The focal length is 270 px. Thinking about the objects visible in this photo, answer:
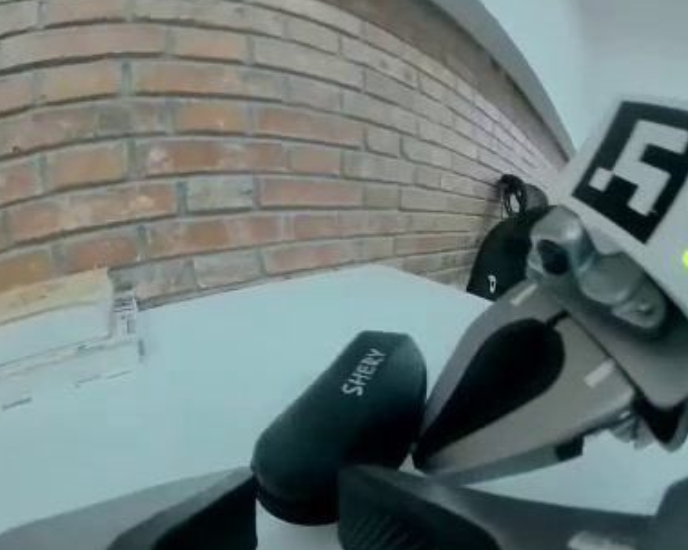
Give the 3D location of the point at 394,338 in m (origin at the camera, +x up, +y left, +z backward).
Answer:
(-0.037, -0.031, -0.160)

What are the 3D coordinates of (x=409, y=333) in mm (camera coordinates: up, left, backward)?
(-70, -82, -337)

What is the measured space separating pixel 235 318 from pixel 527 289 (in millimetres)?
318

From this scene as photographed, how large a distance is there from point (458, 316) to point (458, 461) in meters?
0.32

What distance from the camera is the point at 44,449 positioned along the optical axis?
0.10 metres

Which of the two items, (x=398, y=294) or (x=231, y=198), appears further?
(x=398, y=294)

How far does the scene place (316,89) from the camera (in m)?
0.47

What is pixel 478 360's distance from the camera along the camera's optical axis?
0.472 feet

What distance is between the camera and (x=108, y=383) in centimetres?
18.2

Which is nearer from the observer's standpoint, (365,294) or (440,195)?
(365,294)

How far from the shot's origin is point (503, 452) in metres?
0.10

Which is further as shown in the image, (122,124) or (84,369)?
(122,124)

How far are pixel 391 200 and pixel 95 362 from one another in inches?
25.32

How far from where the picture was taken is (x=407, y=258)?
2.502 feet

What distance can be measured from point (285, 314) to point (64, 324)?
0.26 m

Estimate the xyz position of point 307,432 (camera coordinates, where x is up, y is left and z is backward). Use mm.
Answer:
(-68, 14, -104)

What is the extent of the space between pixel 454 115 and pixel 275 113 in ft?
1.94

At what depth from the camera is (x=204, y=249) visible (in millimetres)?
397

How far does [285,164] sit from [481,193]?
801 mm

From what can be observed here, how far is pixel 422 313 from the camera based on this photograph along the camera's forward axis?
1.315 ft

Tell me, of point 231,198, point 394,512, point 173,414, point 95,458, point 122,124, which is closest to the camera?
point 394,512

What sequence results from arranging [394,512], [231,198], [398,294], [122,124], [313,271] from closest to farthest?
1. [394,512]
2. [122,124]
3. [231,198]
4. [398,294]
5. [313,271]

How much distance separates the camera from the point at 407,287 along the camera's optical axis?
51.1 centimetres
